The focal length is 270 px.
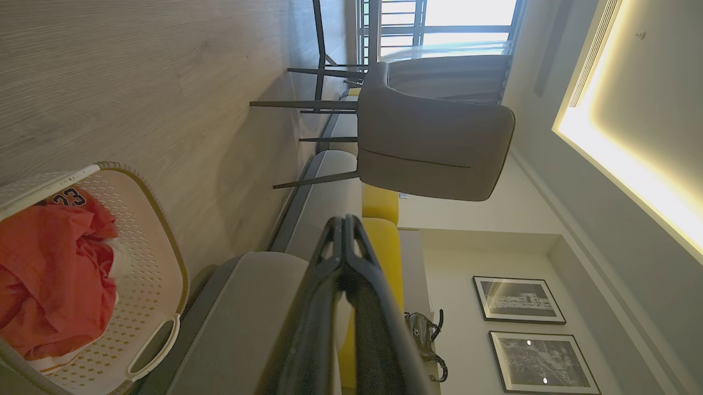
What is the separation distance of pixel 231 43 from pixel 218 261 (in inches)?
27.93

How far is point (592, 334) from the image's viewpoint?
2232mm

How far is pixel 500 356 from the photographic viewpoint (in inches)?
84.93

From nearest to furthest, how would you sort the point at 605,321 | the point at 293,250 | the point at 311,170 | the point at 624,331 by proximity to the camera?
the point at 293,250, the point at 311,170, the point at 624,331, the point at 605,321

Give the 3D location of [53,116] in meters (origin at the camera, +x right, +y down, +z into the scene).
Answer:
(-0.455, -0.110, 0.388)

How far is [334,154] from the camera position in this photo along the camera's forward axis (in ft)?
6.107

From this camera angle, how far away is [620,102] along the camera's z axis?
2110mm

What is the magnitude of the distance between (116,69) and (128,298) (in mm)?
425

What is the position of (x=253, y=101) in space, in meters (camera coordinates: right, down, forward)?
(-0.372, -0.336, 1.032)

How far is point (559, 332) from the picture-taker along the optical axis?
2.291 m

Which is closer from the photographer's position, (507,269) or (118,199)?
(118,199)

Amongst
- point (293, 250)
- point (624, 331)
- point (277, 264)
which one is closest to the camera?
point (277, 264)

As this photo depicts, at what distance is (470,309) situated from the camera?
248.0 cm

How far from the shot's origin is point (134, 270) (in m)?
0.470

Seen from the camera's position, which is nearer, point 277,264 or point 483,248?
point 277,264

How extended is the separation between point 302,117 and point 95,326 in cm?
141.8

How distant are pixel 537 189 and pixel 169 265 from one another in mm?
3821

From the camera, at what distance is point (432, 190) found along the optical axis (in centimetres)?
108.7

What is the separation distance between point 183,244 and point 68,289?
34.9 centimetres

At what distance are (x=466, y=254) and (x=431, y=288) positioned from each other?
62.6cm

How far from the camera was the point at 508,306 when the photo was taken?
8.157ft

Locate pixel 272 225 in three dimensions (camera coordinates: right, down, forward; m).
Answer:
(-0.356, 0.171, 1.228)

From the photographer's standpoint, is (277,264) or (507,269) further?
(507,269)
